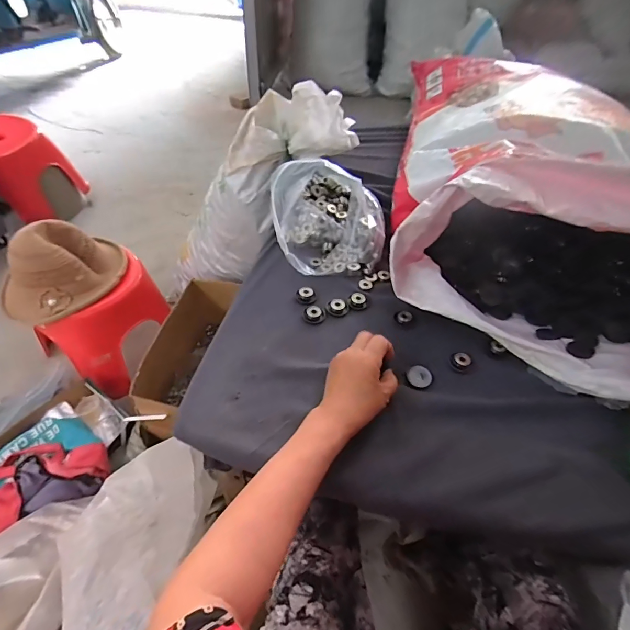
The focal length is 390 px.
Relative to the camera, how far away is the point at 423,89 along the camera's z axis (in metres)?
1.002

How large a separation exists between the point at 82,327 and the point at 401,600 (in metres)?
0.875

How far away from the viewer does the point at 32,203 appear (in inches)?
55.29

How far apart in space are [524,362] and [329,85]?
97.67 inches

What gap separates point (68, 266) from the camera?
0.877m

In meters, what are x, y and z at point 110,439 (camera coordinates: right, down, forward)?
(-0.465, 0.283, 0.893)

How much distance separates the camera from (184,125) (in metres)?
2.097

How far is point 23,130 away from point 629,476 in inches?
73.45

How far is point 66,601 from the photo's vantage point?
44.8 cm

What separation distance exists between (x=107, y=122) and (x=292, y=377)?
2.225 meters

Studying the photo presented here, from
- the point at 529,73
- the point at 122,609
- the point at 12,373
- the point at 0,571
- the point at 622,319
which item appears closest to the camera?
the point at 122,609

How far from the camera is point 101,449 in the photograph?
809 millimetres

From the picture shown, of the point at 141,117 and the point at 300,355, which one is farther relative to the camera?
the point at 141,117

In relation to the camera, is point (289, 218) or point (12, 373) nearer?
point (289, 218)

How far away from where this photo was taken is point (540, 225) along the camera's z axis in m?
0.663

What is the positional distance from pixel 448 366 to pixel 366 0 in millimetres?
2616

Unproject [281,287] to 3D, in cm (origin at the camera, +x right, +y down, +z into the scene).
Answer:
(-5.2, -4.3, 60.8)

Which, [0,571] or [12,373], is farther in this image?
[12,373]

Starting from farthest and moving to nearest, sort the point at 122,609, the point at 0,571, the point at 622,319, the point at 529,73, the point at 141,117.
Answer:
the point at 141,117 → the point at 529,73 → the point at 622,319 → the point at 0,571 → the point at 122,609

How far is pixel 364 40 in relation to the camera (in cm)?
238.1

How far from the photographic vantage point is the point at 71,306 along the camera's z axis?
0.881 metres

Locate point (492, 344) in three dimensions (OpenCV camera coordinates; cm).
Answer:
(25.5, 4.2, 56.3)

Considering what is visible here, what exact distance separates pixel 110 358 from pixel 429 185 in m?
0.816
